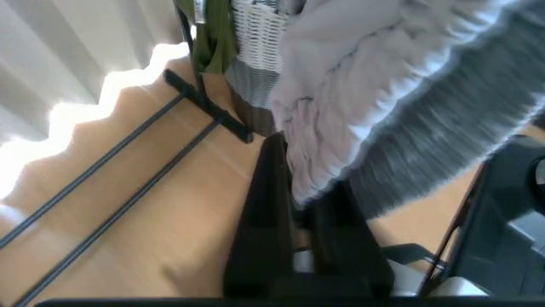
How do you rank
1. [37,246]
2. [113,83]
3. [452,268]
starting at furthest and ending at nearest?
[113,83], [37,246], [452,268]

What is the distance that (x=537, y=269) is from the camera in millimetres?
278

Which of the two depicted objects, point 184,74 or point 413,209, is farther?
point 184,74

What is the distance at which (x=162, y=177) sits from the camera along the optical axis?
799mm

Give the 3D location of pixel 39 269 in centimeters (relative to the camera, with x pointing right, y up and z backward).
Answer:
(-56.6, -29.1, -68.8)

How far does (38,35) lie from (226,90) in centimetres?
48.0

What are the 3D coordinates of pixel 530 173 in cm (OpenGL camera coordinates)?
(29.6, -2.5, -31.3)

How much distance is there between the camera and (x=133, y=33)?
0.828 meters

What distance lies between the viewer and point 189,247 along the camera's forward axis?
721 millimetres

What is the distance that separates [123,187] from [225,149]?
0.992ft

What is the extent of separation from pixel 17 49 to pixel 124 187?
0.398 metres

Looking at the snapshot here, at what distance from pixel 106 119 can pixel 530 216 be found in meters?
0.998

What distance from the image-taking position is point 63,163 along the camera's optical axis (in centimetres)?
81.2

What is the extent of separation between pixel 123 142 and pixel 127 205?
7.78 inches

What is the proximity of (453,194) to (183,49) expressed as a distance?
3.258ft

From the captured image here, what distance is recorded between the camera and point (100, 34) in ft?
2.493

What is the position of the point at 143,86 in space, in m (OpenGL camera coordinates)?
(-0.420, 0.219, -0.938)

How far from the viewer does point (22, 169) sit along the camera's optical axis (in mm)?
797

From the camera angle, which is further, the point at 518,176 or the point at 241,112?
the point at 241,112

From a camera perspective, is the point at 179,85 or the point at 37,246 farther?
the point at 179,85

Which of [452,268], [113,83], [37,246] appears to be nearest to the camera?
[452,268]

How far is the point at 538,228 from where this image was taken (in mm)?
290

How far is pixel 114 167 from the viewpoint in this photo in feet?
2.658
